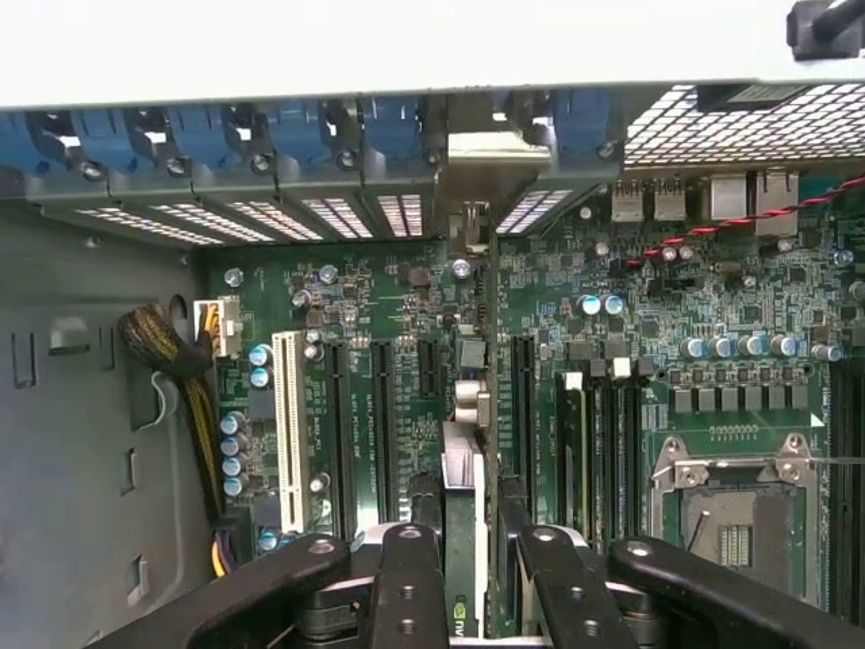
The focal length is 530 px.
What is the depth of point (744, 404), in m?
0.234
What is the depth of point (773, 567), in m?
0.240
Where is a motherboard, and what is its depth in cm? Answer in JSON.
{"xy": [665, 388], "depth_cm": 23.8}
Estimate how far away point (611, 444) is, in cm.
23.6
